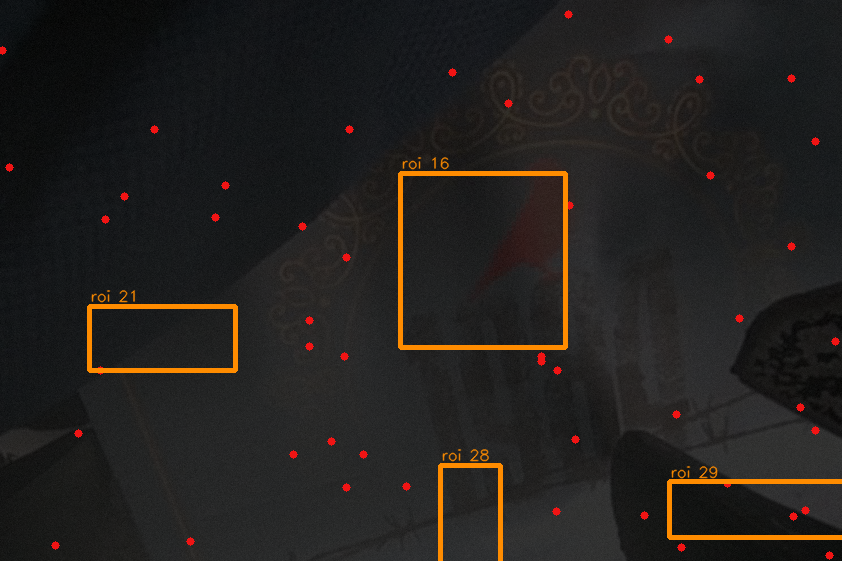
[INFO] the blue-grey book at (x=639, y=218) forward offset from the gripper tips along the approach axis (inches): 0.9
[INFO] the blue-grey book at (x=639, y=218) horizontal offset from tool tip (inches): right 1.8
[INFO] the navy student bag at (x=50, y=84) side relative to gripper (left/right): left
